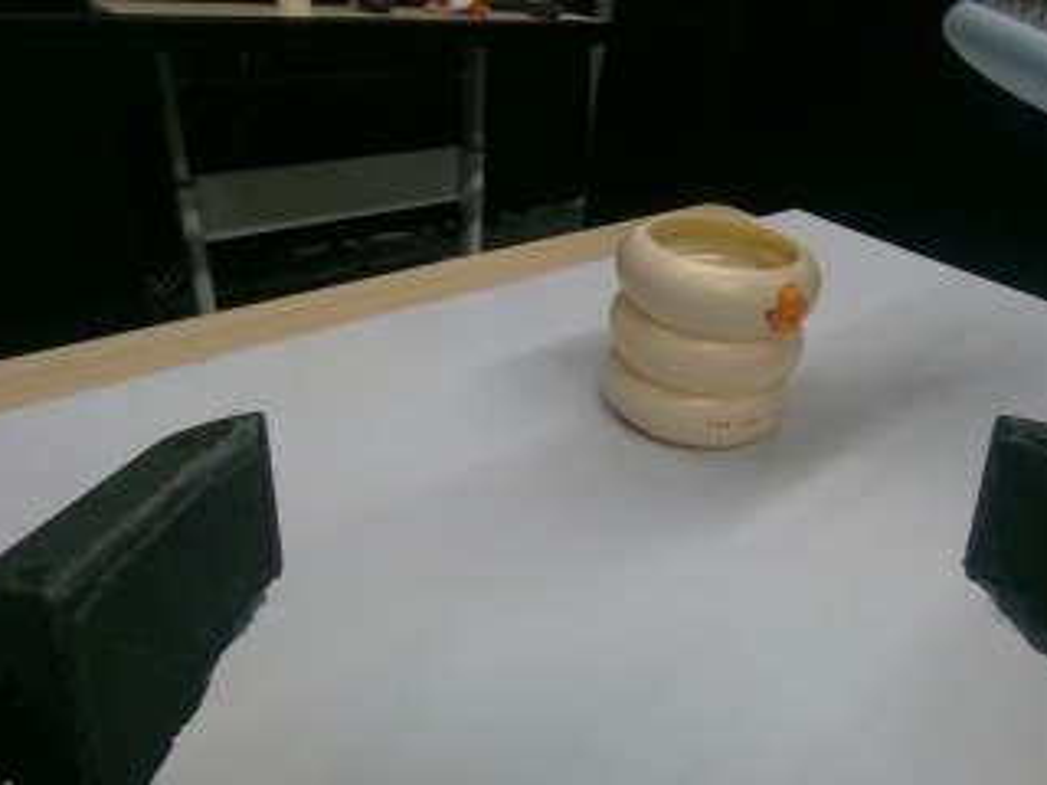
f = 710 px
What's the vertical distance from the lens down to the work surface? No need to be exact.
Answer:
The camera is 22 centimetres above the work surface.
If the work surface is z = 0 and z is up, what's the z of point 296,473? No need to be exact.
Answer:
Point 296,473 is 0 centimetres above the work surface.
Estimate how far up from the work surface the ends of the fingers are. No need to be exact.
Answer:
The fingertips are 15 centimetres off the work surface.
